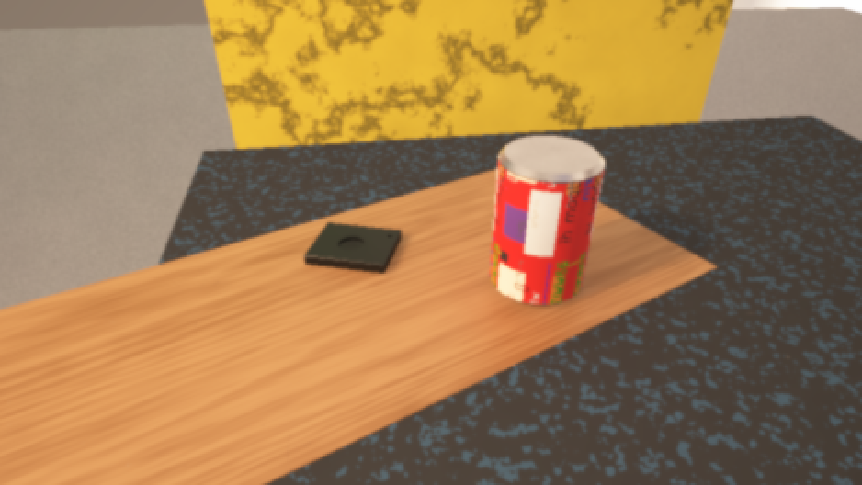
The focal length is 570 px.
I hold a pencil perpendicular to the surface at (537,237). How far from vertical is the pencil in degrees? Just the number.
90

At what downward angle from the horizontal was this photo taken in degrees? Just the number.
32

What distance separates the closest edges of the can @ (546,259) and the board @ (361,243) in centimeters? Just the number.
8.6

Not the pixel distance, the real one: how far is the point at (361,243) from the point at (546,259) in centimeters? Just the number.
17.2

